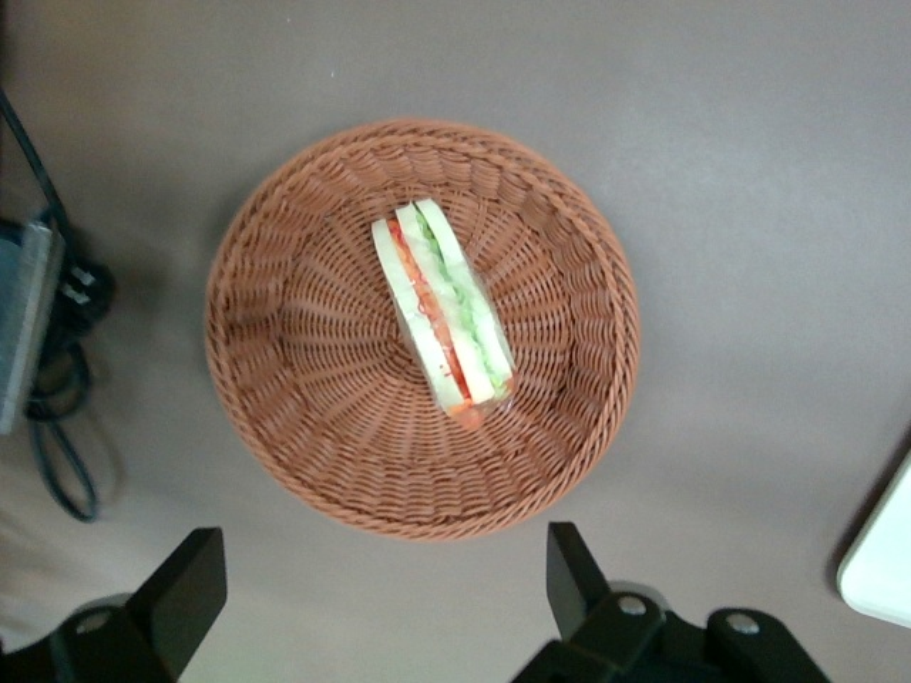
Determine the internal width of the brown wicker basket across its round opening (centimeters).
27.2 centimeters
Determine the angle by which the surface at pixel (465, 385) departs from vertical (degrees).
68°
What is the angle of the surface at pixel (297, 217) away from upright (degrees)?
29°
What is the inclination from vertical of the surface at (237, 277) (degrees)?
32°
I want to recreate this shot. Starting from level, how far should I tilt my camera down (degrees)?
74°
